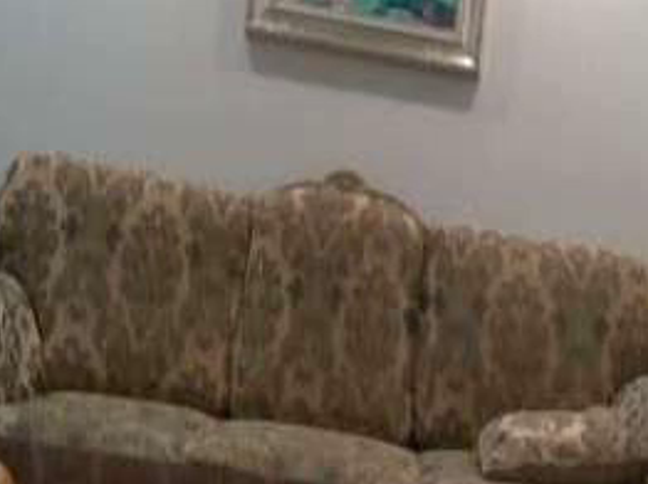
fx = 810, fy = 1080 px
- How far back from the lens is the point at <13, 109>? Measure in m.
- around 2.81 m
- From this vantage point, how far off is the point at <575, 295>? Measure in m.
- around 2.37 m
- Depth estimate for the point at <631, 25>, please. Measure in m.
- around 2.71 m
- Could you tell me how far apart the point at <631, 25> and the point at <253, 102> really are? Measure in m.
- around 1.33 m
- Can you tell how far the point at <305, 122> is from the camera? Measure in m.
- around 2.77 m
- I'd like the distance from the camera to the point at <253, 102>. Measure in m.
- around 2.78 m
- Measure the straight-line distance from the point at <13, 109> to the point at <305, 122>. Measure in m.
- around 0.96 m
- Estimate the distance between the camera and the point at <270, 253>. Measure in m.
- around 2.47 m
